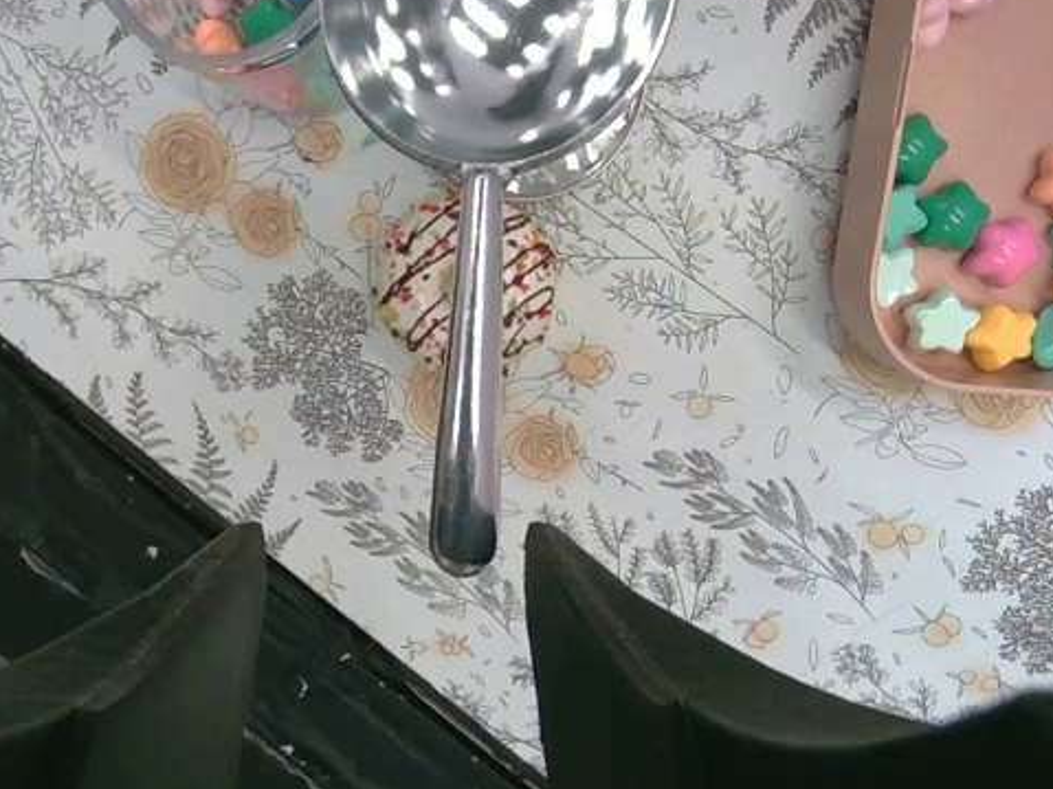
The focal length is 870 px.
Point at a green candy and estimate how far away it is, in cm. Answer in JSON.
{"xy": [920, 150], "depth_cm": 29.3}
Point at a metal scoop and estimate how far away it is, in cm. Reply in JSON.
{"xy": [495, 27], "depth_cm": 12.5}
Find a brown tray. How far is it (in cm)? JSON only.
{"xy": [1007, 89], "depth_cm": 29.7}
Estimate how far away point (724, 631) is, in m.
0.36
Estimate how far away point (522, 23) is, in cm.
12.4
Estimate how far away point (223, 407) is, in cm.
37.6
